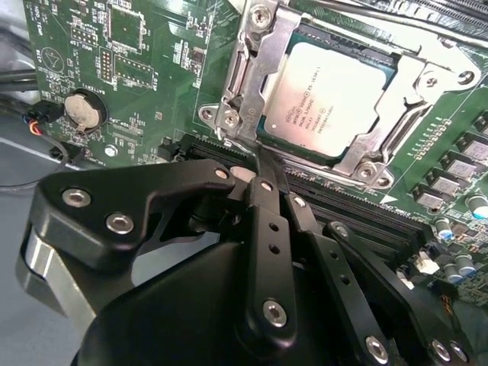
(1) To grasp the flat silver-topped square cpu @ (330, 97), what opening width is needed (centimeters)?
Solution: 5
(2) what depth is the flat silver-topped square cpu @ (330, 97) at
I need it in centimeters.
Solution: 13
